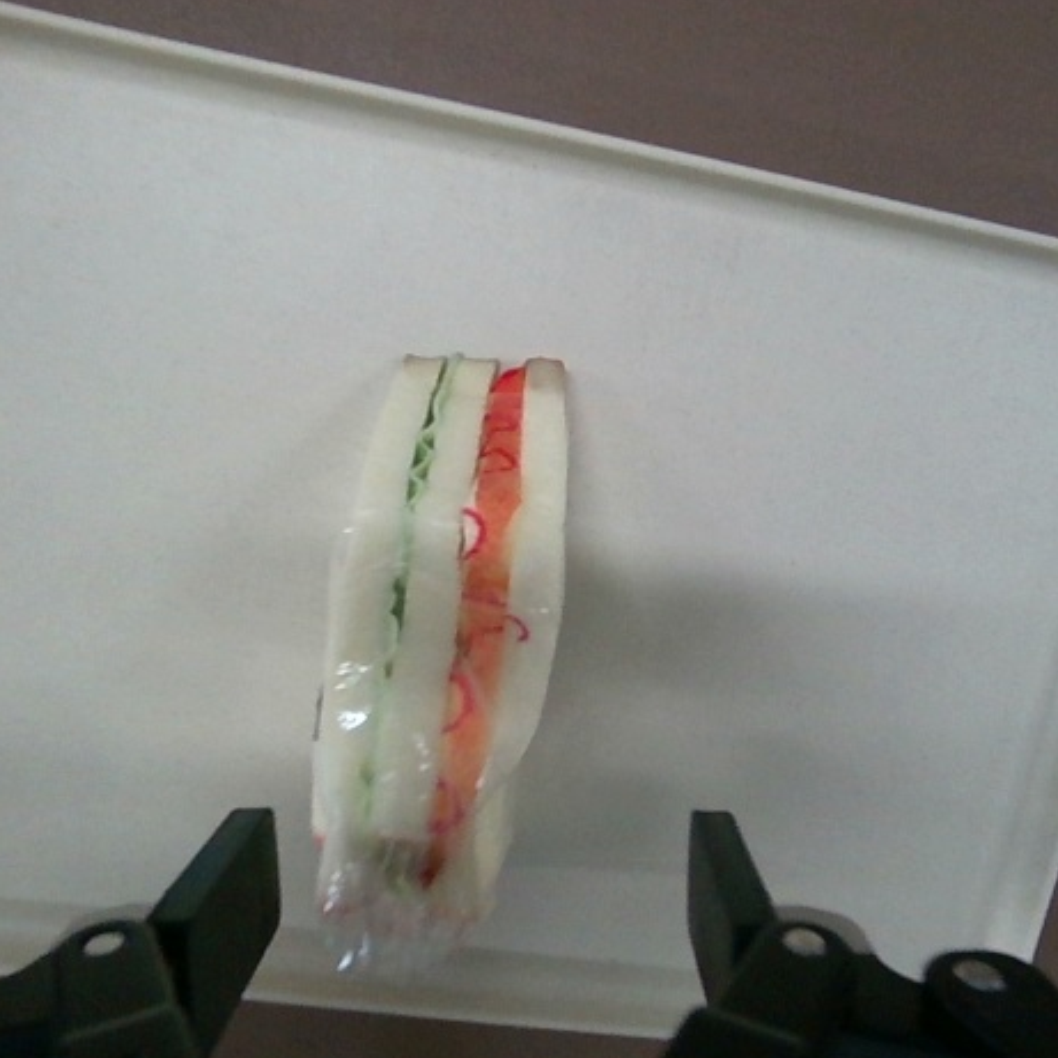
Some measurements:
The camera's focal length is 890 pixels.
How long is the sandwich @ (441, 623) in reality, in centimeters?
Around 14.7 centimeters, longest side.

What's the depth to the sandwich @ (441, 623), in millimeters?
It's about 188 millimeters away.

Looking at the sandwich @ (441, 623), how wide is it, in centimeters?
Around 4.9 centimeters, I'd say.

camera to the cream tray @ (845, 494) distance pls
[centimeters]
The camera is 26.7 centimeters from the cream tray @ (845, 494).

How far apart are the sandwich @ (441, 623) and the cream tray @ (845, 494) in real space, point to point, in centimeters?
approx 14.0 centimeters

